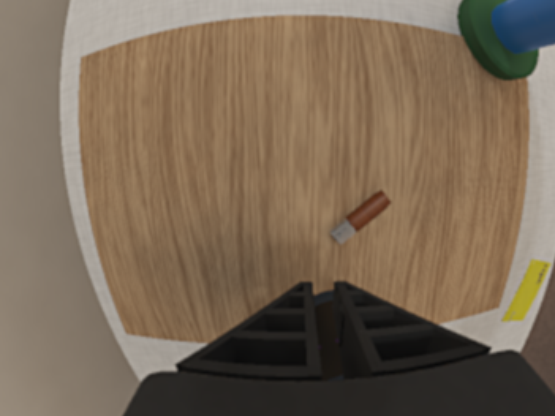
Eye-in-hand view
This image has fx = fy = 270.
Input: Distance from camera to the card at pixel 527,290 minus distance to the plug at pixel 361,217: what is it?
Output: ~2.8 cm
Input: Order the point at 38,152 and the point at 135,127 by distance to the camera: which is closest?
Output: the point at 135,127
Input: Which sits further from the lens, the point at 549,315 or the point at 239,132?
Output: the point at 549,315
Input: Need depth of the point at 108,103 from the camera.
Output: ~17.6 cm
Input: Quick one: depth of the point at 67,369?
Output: ~34.1 cm
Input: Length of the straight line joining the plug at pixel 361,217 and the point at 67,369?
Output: ~58.9 cm
